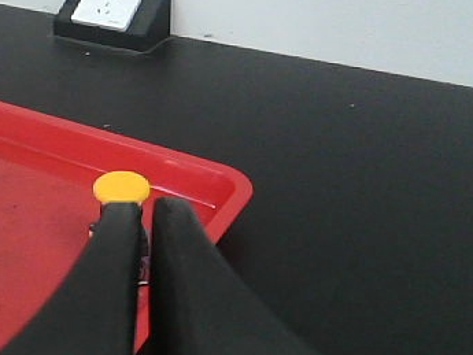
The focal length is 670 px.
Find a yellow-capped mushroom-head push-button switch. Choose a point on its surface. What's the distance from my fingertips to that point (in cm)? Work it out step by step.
Where the fingertips would meet: at (144, 249), depth ≈ 12.0 cm
Yellow-capped mushroom-head push-button switch: at (115, 185), depth ≈ 45.4 cm
Forward = object depth - fingertip depth = 45.4 - 12.0 = 33.4 cm
Right of the fingertips ≈ -1.9 cm
Down from the fingertips ≈ 4.0 cm
Straight-line distance = √(forward² + right² + down²) = √(33.4² + (-1.9)² + 4.0²) = 33.7 cm
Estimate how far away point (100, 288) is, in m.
0.086
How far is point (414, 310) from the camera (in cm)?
46.6
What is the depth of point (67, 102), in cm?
76.6
